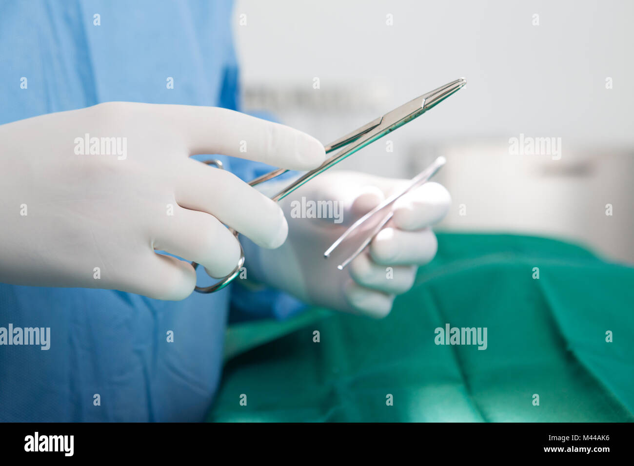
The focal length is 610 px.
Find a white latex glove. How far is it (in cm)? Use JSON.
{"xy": [370, 264], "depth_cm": 36.0}
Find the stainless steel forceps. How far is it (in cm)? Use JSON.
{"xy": [351, 148], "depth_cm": 29.9}
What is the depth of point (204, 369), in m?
0.393
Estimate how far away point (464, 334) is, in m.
0.384
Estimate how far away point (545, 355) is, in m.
0.359
